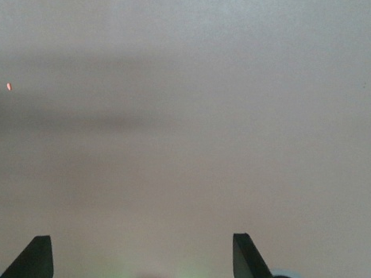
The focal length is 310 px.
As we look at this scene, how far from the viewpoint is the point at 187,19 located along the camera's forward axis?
53.0 cm

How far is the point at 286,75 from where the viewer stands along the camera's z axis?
57.3cm

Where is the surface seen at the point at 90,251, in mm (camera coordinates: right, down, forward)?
(-221, 259, 703)

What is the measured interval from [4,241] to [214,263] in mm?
489

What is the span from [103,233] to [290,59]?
53.0 centimetres

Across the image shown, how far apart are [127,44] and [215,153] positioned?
10.67 inches

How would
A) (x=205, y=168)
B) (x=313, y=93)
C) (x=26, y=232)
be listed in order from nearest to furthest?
(x=313, y=93)
(x=205, y=168)
(x=26, y=232)

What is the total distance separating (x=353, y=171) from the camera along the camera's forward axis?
2.135 feet

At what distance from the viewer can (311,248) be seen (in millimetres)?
718

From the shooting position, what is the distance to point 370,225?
701mm

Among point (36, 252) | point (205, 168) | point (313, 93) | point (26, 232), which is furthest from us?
point (26, 232)

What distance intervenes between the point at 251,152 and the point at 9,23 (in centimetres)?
51.5

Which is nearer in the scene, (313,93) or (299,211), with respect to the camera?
(313,93)

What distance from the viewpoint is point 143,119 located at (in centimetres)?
59.2

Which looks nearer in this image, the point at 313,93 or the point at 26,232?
the point at 313,93

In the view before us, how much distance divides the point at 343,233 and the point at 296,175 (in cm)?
18.7

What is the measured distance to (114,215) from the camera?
0.670 meters

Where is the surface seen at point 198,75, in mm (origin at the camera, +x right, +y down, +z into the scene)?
(23, -118, 566)

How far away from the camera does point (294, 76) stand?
574 mm

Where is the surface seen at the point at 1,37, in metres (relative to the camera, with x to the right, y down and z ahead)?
(-0.333, -0.184, 0.526)

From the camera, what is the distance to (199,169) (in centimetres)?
63.7

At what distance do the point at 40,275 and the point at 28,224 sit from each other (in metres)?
0.625

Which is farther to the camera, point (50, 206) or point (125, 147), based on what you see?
point (50, 206)
